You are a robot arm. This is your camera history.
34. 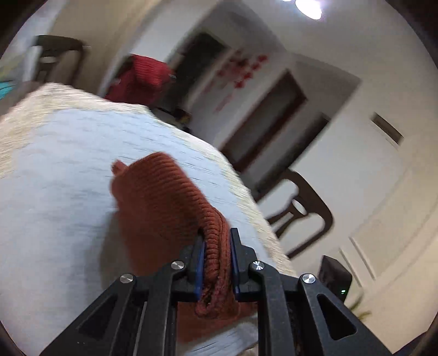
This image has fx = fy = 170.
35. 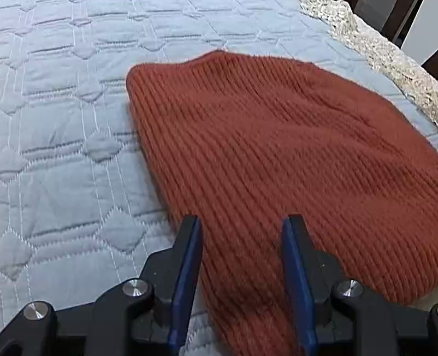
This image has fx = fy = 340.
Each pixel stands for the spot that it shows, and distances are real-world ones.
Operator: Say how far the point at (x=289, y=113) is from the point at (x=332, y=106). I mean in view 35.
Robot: 0.1 ft
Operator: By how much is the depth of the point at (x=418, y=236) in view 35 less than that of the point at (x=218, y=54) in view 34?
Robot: 8.3 ft
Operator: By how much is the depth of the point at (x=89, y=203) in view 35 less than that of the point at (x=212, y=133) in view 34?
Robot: 7.9 ft
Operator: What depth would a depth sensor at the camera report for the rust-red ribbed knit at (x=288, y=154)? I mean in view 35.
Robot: 0.5 ft
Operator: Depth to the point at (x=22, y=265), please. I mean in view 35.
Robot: 0.5 ft
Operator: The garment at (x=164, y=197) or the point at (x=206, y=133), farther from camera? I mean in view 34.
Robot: the point at (x=206, y=133)
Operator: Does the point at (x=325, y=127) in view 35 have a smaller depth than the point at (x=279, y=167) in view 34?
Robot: yes
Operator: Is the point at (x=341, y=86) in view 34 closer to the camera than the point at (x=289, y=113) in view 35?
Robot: no
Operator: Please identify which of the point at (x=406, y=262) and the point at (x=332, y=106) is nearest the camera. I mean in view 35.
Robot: the point at (x=406, y=262)
